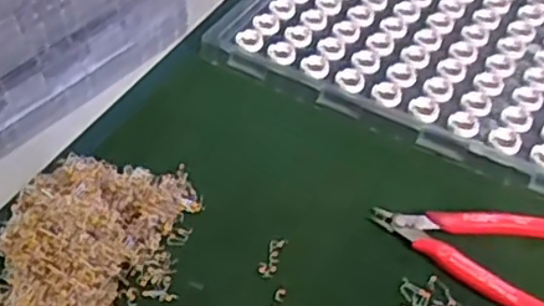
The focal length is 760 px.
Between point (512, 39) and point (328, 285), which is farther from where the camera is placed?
point (512, 39)

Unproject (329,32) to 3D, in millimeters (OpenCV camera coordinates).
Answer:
(49, -102, 654)

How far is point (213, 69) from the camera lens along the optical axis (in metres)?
0.63

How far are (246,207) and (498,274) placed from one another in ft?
0.55

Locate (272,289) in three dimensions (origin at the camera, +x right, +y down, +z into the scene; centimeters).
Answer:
(0.0, 8.6, 47.7)

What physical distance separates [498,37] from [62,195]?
1.281ft

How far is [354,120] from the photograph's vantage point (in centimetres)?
59.3

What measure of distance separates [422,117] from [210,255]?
202 mm

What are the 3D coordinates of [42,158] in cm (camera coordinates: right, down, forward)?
(-17.3, 0.4, 56.4)

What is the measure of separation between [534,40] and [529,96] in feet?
0.23

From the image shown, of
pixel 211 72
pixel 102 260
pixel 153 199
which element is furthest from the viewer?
pixel 211 72

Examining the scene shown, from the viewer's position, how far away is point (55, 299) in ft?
1.40

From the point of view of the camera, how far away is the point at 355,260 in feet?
1.64

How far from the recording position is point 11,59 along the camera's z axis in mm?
522

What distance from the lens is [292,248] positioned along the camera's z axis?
49.5 cm

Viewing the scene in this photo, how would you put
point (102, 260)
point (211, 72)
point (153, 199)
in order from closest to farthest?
1. point (102, 260)
2. point (153, 199)
3. point (211, 72)

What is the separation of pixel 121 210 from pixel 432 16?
33.3 cm

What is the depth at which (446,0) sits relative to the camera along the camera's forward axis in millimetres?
690

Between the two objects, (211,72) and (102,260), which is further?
(211,72)

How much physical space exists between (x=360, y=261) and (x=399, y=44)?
219 mm

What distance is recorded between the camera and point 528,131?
57.8cm

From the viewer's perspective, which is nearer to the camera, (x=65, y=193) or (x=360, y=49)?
(x=65, y=193)

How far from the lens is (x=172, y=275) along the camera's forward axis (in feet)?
1.57
